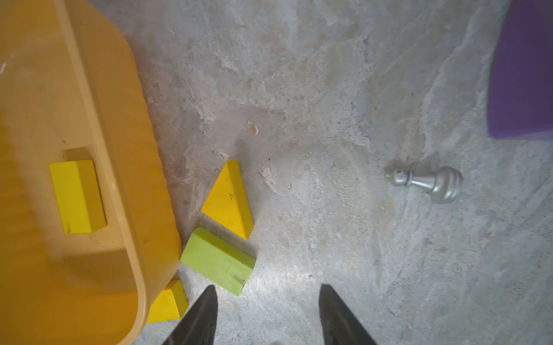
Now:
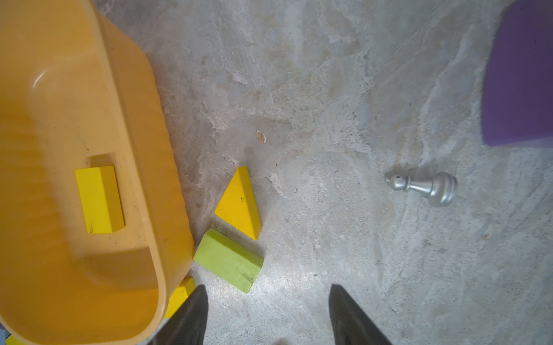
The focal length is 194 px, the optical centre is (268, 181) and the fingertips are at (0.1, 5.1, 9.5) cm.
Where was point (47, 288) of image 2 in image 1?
[21, 292]
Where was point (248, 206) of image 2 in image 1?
[238, 203]
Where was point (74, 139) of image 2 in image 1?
[48, 131]
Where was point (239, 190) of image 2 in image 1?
[228, 186]
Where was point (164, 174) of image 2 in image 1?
[146, 168]
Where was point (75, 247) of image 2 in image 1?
[53, 248]
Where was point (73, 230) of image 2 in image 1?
[50, 229]
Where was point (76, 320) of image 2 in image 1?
[53, 326]
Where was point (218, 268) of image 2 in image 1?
[207, 269]
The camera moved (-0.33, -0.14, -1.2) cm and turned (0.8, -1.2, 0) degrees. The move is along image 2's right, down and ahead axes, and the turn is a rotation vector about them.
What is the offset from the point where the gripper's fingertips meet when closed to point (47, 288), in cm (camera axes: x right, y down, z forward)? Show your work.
Match in image 1: (21, 292)
Lens distortion: small
Without the rotation = (21, 292) rotated by (-0.8, 1.2, 0) degrees = (29, 293)
Disparity in x = 29 − 47 = -18 px
Pixels from centre = 29 − 268 = -239 px
Depth = (focal length × move right − pixels from centre × move ahead) / disparity = (194 × (-0.33) − (-239) × (-1.2)) / (-18) = (-64.02 − 286.8) / (-18) = -350.82 / (-18) = 19.5 cm
Right of the camera ≈ -22.4 cm
Down from the camera ≈ 10.0 cm
Offset = (right, down, depth) − fingertips = (-22.4, 10.0, 19.5) − (0.1, 5.1, 9.5) = (-22.5, 4.9, 10.0) cm
Between the fingers? no
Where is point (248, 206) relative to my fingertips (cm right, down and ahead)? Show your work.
Match in image 1: (238, 203)
Lens distortion: small
Without the rotation = (238, 203) rotated by (-0.8, 1.2, 0) degrees = (242, 206)
Disparity in x = 242 − 248 = -6 px, too small to triangulate
Depth by eye ≈ 15.7 cm
Right of the camera ≈ -1.6 cm
Down from the camera ≈ 1.8 cm
Offset = (right, down, depth) − fingertips = (-1.6, 1.8, 15.7) − (0.1, 5.1, 9.5) = (-1.7, -3.3, 6.2) cm
Between the fingers? no
